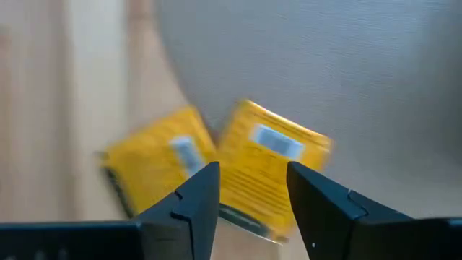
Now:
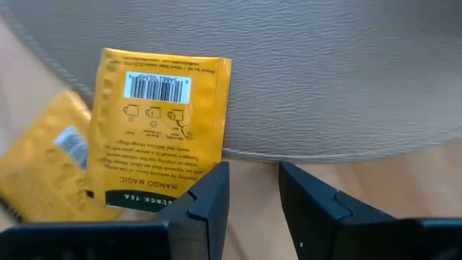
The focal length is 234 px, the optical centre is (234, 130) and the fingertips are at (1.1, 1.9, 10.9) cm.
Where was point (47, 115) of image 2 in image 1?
[172, 121]
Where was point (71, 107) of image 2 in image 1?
[192, 122]
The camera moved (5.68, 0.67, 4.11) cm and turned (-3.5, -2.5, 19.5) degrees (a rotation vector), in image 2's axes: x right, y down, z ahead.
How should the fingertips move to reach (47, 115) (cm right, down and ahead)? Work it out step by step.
Same point in image 1: (172, 121)
Lens distortion: small
With the camera's turn undone = (172, 121) rotated by (3.5, 2.5, -19.5) degrees = (181, 126)
Parallax in x = 181 - 47 = 134 px
Pixels from centre = 181 - 234 = -53 px
Depth = (focal length * move right - pixels from centre * move ahead) / parallax = (234 * 5.68 - (-53) * 4.11) / 134 = (1329.12 - (-217.83)) / 134 = 1546.95 / 134 = 11.5 cm
Right of the camera = (x - centre x) * depth / focal length = (47 - 234) * 11.5 / 234 = -9.2 cm
Down from the camera = (y - centre y) * depth / focal length = (115 - 130) * 11.5 / 234 = -0.7 cm
From the fingertips = (right, down, depth) - fingertips = (-9.2, -0.7, 11.5) - (1.1, 1.9, 10.9) = (-10.3, -2.6, 0.6) cm
Between the fingers? no
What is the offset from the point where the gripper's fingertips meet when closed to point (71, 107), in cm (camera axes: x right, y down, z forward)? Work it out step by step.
Same point in image 1: (192, 122)
Lens distortion: small
With the camera's turn undone = (192, 122) rotated by (3.5, 2.5, -19.5) degrees = (200, 121)
Parallax in x = 200 - 71 = 129 px
Pixels from centre = 200 - 234 = -34 px
Depth = (focal length * move right - pixels from centre * move ahead) / parallax = (234 * 5.68 - (-34) * 4.11) / 129 = (1329.12 - (-139.74)) / 129 = 1468.86 / 129 = 11.4 cm
Right of the camera = (x - centre x) * depth / focal length = (71 - 234) * 11.4 / 234 = -7.9 cm
Down from the camera = (y - centre y) * depth / focal length = (107 - 130) * 11.4 / 234 = -1.1 cm
From the fingertips = (right, down, depth) - fingertips = (-7.9, -1.1, 11.4) - (1.1, 1.9, 10.9) = (-9.0, -3.0, 0.5) cm
Between the fingers? no
